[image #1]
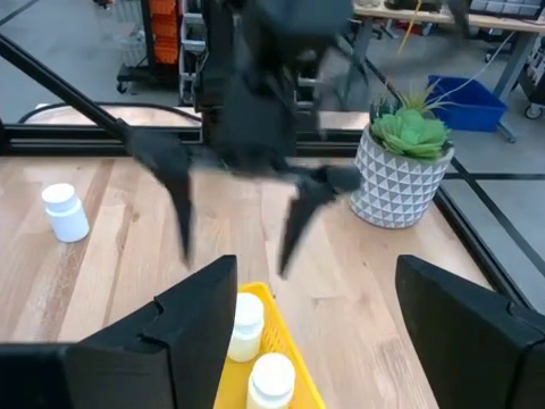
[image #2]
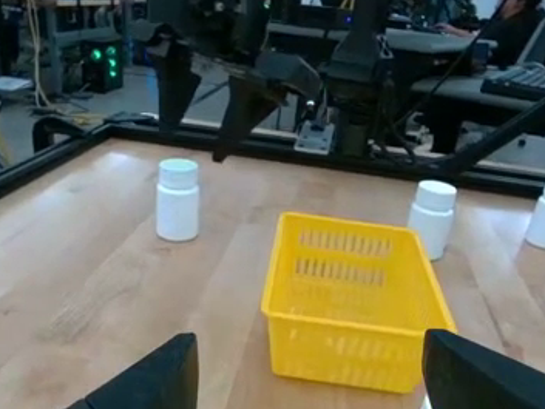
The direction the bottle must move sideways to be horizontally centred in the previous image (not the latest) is right.
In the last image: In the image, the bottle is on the left.
